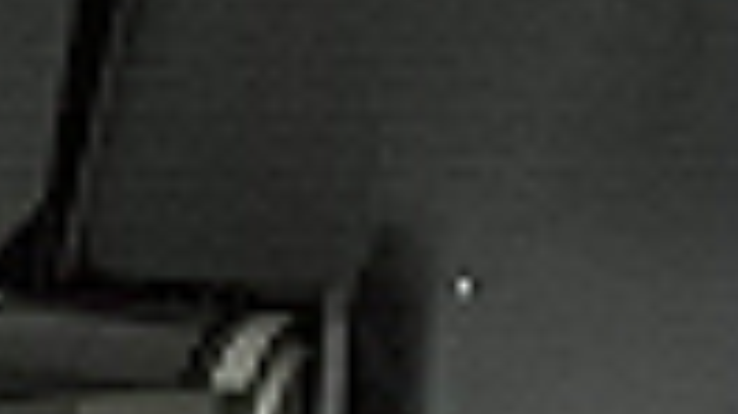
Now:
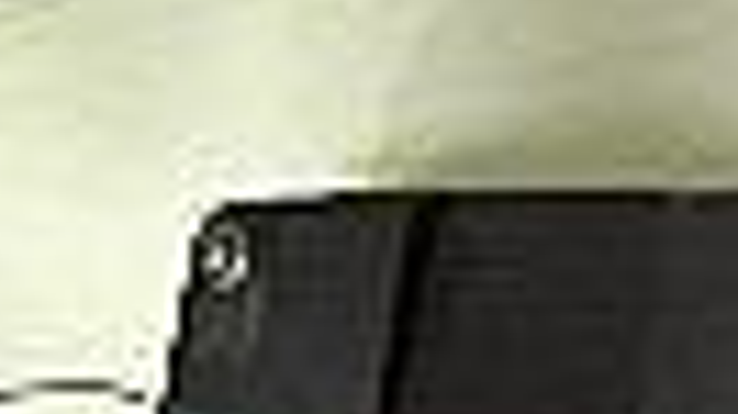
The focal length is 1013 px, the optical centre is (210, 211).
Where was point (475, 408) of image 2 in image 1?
[174, 162]
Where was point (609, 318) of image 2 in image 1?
[338, 27]
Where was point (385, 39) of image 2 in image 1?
out of view
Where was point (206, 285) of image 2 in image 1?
out of view
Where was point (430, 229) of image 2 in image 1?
out of view
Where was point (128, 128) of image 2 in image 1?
out of view
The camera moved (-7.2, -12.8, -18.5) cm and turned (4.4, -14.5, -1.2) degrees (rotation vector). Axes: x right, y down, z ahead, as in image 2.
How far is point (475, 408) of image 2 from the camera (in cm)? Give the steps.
Same point in image 1: (174, 162)
Lens distortion: small
With the camera's turn undone = (174, 162) rotated by (-4.4, 14.5, 1.2) degrees = (434, 242)
Shift in y = 242 - 408 = -166 px
Pixels from centre = 242 - 211 = 31 px
Depth = (focal length · move down - pixels from centre · move ahead) / shift = (1013 · (-12.8) - 31 · (-18.5)) / (-166) = (-12966.4 - (-573.5)) / (-166) = -12392.9 / (-166) = 74.7 cm
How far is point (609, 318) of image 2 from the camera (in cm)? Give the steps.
Same point in image 1: (338, 27)
Lens distortion: small
With the camera's turn undone = (338, 27) rotated by (-4.4, 14.5, 1.2) degrees = (613, 103)
Shift in y = 103 - 318 = -215 px
Pixels from centre = 103 - 211 = -108 px
Depth = (focal length · move down - pixels from centre · move ahead) / shift = (1013 · (-12.8) - (-108) · (-18.5)) / (-215) = (-12966.4 - 1998) / (-215) = -14964.4 / (-215) = 69.6 cm
